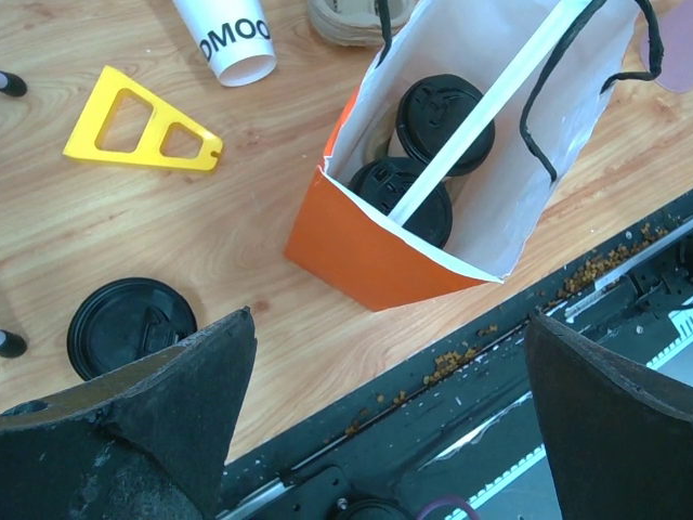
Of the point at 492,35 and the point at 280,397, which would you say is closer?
the point at 492,35

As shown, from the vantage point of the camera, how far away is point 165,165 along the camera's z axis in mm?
456

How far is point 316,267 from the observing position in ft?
1.401

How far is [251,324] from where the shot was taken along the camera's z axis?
14.6 cm

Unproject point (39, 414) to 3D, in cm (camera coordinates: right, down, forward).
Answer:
(-4.5, 2.3, 7.4)

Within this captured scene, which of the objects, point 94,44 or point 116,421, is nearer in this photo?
point 116,421

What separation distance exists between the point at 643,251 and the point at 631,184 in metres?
0.089

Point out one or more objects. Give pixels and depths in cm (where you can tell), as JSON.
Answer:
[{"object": "loose black lid", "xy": [130, 322], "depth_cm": 39.8}, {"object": "bag", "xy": [381, 255]}]

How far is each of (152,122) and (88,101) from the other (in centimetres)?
5.8

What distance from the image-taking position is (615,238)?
1.834ft

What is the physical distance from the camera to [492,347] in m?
0.504

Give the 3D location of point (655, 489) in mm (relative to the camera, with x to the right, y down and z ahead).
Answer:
(50, 37, 71)

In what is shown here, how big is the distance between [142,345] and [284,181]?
0.668 feet

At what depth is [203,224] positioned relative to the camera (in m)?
0.467

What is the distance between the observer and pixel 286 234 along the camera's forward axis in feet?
1.576

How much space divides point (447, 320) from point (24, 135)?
0.439 m

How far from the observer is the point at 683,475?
2.50 inches
